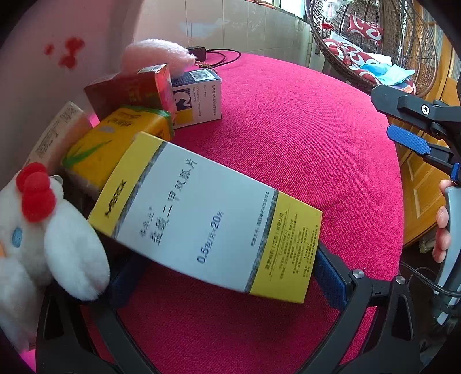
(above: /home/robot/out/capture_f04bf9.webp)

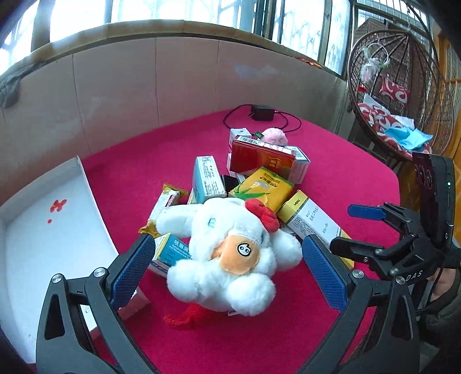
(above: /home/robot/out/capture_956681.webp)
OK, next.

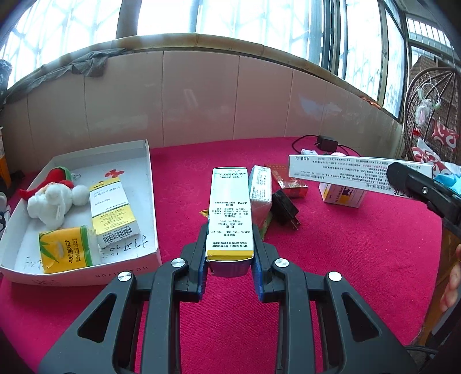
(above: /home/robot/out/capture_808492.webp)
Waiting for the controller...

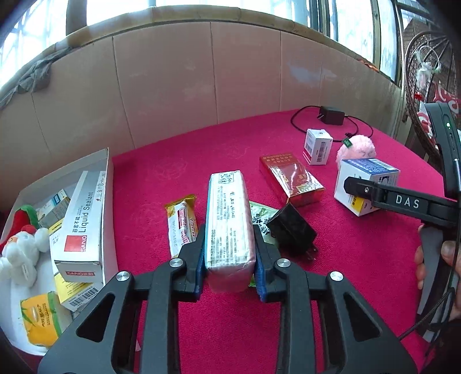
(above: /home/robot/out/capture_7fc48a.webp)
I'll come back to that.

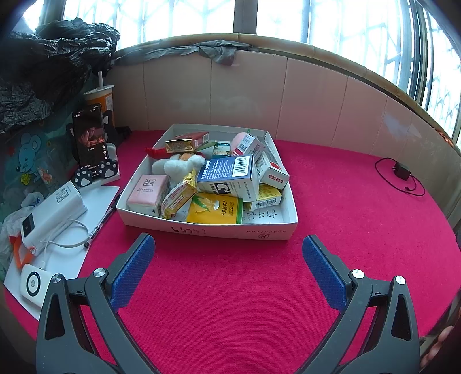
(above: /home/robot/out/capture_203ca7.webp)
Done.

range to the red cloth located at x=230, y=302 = 17.2 cm
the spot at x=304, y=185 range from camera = 34.3 cm
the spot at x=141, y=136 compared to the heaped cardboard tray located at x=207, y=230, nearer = the heaped cardboard tray located at x=207, y=230
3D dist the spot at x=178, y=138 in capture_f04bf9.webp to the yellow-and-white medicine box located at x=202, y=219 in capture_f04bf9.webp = 13.1 cm
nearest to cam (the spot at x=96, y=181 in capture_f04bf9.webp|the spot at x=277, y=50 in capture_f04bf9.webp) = the spot at x=96, y=181 in capture_f04bf9.webp
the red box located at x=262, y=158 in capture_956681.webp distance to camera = 23.4 cm
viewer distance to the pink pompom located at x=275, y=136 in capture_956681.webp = 29.8 cm
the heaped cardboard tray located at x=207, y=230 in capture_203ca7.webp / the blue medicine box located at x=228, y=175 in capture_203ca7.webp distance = 7.7 cm
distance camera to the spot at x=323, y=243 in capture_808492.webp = 20.4 cm
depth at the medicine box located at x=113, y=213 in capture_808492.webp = 18.3 cm
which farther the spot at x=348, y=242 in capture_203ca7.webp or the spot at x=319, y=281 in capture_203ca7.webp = the spot at x=348, y=242 in capture_203ca7.webp
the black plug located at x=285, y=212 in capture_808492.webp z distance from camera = 22.5 cm
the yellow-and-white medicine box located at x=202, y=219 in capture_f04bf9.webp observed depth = 8.0 cm
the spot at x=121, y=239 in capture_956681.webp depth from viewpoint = 19.5 cm
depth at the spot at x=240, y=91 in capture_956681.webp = 57.5 cm
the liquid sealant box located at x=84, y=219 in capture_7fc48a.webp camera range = 12.8 cm
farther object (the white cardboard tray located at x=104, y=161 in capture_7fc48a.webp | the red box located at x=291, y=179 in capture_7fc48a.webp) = the white cardboard tray
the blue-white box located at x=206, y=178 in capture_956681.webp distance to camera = 20.2 cm
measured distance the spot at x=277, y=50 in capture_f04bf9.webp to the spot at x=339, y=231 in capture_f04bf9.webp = 135.0 cm
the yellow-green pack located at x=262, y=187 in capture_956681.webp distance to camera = 20.5 cm
